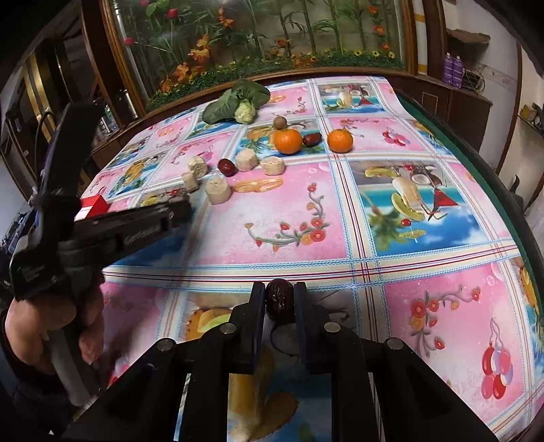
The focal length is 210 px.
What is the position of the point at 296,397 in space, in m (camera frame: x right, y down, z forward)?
(0.011, 0.094, 0.093)

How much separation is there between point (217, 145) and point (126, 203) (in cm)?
17.6

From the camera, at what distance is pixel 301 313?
8.4 cm

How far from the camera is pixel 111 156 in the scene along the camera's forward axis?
1152mm

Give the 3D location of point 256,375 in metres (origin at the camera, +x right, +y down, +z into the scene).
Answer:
(-0.013, 0.086, 0.106)

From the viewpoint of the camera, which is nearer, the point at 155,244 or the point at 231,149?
the point at 155,244

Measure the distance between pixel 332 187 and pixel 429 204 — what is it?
10.1cm

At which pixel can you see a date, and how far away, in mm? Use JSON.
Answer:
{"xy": [279, 300], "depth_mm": 108}

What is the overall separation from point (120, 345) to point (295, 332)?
6.04 inches

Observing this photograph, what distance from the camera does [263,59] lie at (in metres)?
0.904

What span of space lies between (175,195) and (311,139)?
18.9 centimetres

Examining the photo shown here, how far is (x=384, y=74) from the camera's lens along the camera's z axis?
0.801 metres

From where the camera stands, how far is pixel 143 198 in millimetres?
260

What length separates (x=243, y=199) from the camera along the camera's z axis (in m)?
0.208

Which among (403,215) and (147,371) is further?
(403,215)

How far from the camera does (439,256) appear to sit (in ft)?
0.420

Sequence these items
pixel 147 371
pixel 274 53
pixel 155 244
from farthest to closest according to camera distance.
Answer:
1. pixel 274 53
2. pixel 155 244
3. pixel 147 371

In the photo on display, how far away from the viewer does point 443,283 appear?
114 mm
